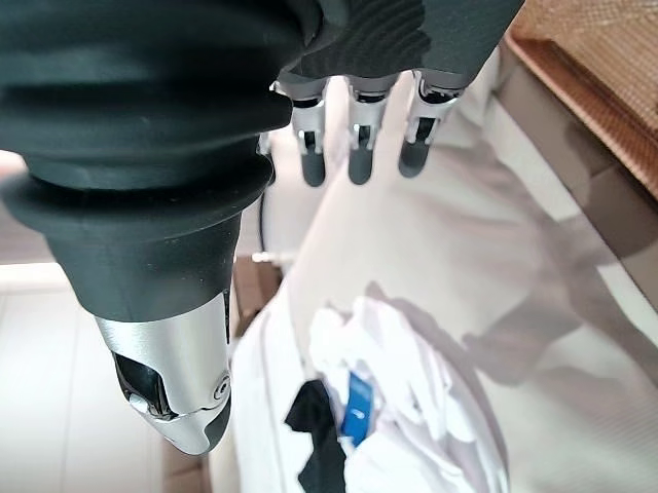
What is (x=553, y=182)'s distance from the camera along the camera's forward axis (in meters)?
0.444

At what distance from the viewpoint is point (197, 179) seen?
0.174 ft

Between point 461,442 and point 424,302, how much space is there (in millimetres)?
160

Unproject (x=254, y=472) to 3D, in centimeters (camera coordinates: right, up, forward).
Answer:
(-17.7, -63.3, 97.6)

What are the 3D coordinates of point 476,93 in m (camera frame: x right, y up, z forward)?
(0.259, 0.267, 0.521)

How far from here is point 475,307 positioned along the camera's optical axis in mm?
387

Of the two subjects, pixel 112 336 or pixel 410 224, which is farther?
pixel 410 224

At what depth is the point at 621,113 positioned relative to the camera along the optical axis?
435mm

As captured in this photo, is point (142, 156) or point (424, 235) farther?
point (424, 235)

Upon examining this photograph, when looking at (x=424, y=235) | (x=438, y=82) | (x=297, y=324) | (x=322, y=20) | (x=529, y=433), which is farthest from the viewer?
(x=297, y=324)

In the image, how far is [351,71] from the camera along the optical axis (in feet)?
0.342

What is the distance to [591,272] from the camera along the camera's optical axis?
391 millimetres

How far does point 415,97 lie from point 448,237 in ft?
1.045

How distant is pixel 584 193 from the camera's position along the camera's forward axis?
419 millimetres

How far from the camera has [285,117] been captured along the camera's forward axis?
67 mm

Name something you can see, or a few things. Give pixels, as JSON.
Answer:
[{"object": "basket", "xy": [596, 61]}, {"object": "clothes", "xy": [402, 430]}]

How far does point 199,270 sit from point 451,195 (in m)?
0.463

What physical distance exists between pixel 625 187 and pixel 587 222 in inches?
2.19
